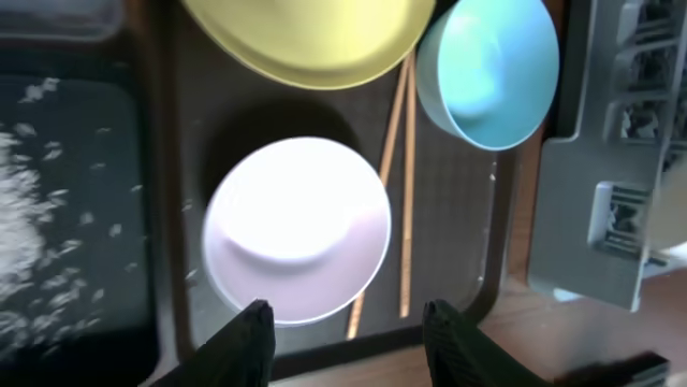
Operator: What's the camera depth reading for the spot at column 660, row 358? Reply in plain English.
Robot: The spot at column 660, row 358 sits 542 mm from the camera.
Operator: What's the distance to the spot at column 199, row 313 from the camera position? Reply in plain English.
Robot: In camera coordinates, the spot at column 199, row 313 has a depth of 246 mm.
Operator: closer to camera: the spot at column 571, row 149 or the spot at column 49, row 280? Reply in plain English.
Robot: Comparing how far the spot at column 571, row 149 and the spot at column 49, row 280 are from the camera, the nearer is the spot at column 49, row 280.
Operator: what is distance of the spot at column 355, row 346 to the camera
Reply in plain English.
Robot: Measured from the camera, the spot at column 355, row 346 is 301 mm away.
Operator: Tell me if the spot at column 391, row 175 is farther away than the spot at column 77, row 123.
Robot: Yes.
